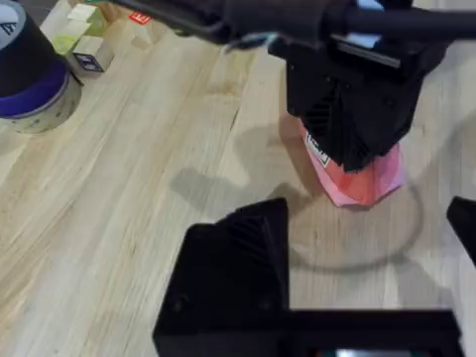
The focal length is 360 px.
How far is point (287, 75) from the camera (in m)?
0.26
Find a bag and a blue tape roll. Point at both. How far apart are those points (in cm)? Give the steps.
Bag: at (369, 183), depth ≈ 31.4 cm
Blue tape roll: at (20, 102), depth ≈ 38.7 cm
Difference across the image ≈ 36.8 cm
Depth difference = 38.7 − 31.4 = 7.3 cm
Straight-line distance = √(difference across the image² + depth difference²) = √(36.8² + 7.3²) = 37.5 cm
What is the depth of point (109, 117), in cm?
42.5
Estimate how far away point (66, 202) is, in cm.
37.5
